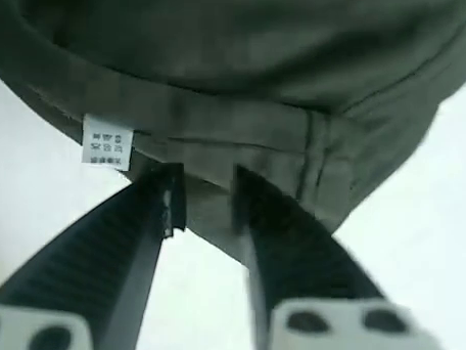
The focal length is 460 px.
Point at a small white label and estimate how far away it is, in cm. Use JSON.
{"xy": [106, 142], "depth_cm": 15.5}
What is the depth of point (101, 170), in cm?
19.7
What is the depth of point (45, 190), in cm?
20.0
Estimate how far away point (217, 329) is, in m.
0.23
